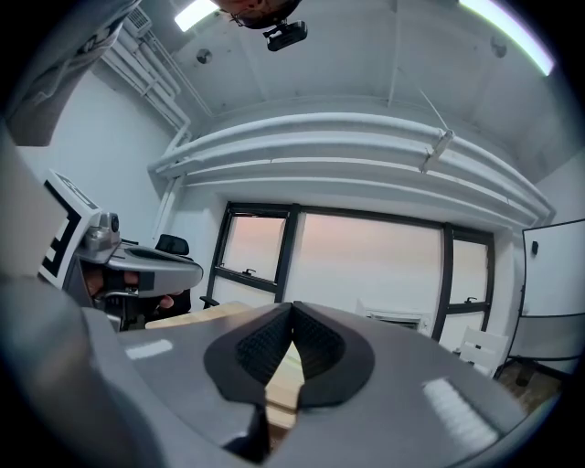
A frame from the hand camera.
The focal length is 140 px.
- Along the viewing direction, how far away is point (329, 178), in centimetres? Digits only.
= 113.7
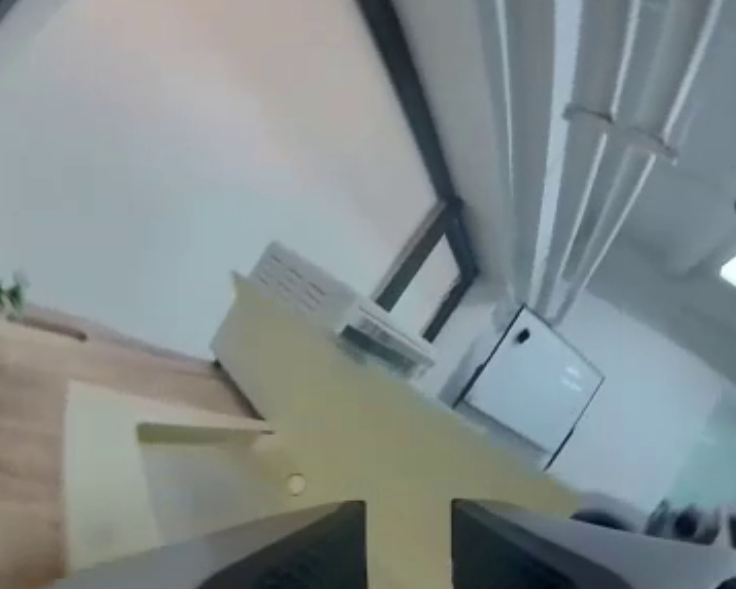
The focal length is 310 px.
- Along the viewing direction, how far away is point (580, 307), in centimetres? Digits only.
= 276.2
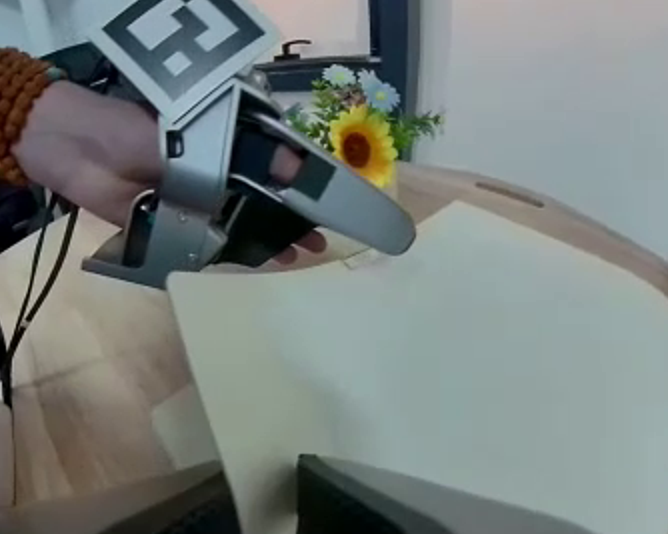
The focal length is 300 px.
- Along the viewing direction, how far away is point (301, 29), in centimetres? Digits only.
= 90.5
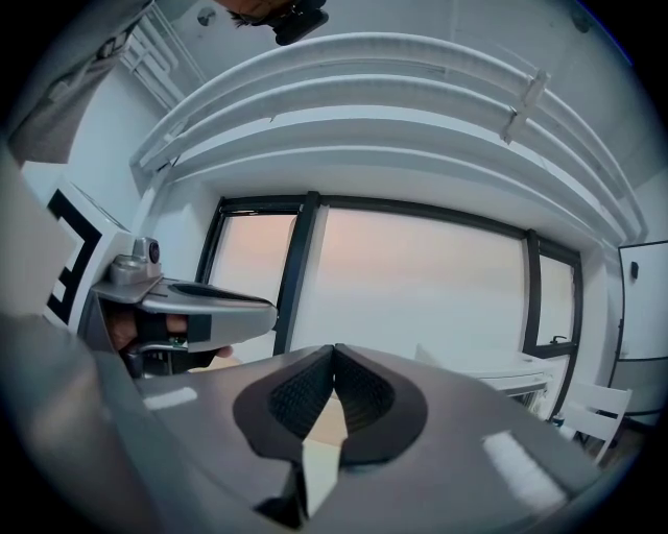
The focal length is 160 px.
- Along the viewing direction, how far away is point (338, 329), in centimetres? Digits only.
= 90.1
